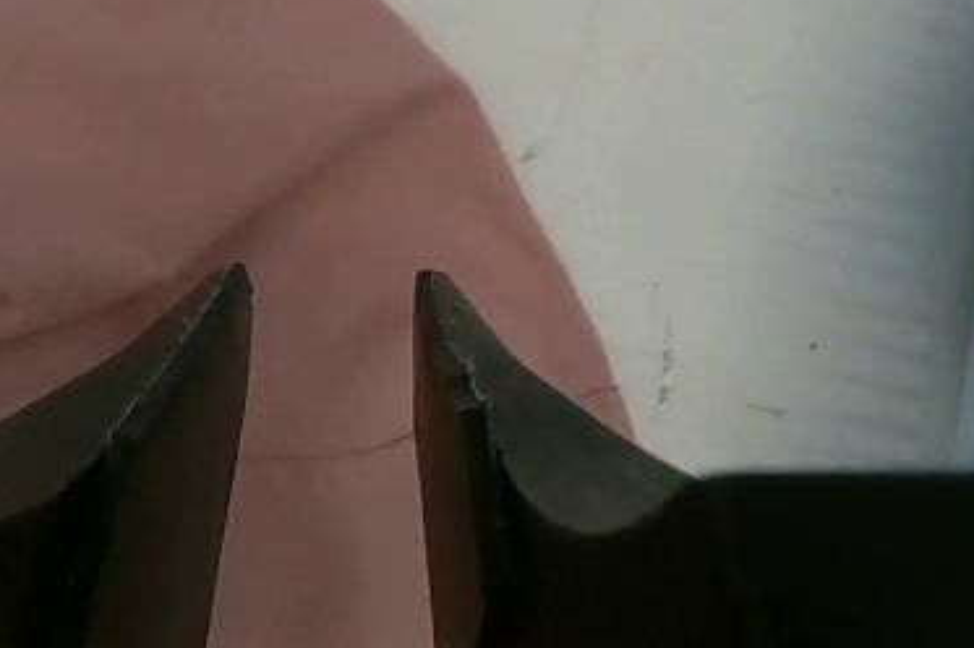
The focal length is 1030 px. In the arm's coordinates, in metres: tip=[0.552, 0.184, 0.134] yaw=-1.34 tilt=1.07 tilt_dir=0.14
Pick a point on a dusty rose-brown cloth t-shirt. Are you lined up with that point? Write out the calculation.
Dusty rose-brown cloth t-shirt: at (152, 95)
Going straight down, the gripper lands at: (273, 322)
Gap right in the image ≈ -0.032 m
Gap up in the image ≈ 0.056 m
Image right, in the arm's axes = (cos(yaw), sin(yaw)) = (cos(-1.34), sin(-1.34)) = (0.229, -0.973)
Image up, in the arm's axes = (-sin(yaw), cos(yaw)) = (0.973, 0.229)
Move = gap right × image right + gap up × image up = -0.032 × (0.229, -0.973) + 0.056 × (0.973, 0.229) = (0.047, 0.044) m
Goal = tip + move = (0.552, 0.184) + (0.047, 0.044) = (0.599, 0.228) m
Distance to move = √(0.047² + 0.044²) = 0.064 m
Lined up (within 0.02 m)? 0.064 ≥ 0.02, so no
